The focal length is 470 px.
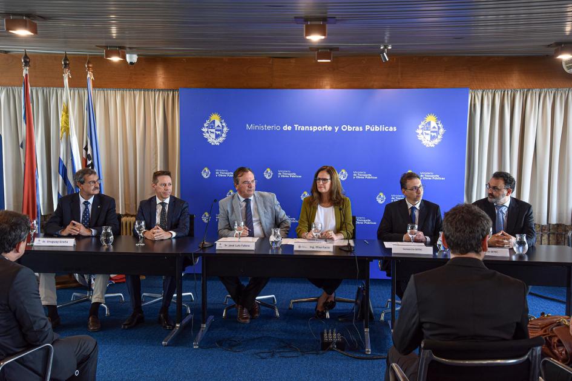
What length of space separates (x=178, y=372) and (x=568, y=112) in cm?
524

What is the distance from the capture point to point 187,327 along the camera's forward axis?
405 cm

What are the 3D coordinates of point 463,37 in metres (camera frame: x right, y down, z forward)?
(1.77, -1.53, 4.68)

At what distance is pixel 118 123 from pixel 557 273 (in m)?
5.05

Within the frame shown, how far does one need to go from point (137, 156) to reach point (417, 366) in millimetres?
4853

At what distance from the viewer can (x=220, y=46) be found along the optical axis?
17.3ft

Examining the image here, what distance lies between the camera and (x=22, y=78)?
237 inches

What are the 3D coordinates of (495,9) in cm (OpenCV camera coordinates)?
(164, -142, 367)

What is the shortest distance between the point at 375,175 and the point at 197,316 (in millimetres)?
2638

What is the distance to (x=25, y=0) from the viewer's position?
11.6 feet

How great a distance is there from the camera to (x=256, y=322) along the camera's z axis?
4.23 m

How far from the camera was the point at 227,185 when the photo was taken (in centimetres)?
568

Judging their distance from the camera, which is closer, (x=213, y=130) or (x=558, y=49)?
(x=558, y=49)

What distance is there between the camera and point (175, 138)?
6020 millimetres

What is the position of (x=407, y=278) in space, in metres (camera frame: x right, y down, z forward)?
(0.92, 0.67, 3.56)

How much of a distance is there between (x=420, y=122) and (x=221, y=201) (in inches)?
103

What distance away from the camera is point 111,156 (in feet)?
19.7

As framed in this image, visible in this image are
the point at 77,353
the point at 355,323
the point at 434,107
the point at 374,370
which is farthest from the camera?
the point at 434,107

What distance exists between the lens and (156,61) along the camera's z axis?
19.6 ft

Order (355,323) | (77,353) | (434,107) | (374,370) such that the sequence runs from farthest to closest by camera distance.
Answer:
1. (434,107)
2. (355,323)
3. (374,370)
4. (77,353)

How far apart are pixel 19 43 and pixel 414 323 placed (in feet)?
17.6

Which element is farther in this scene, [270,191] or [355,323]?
[270,191]
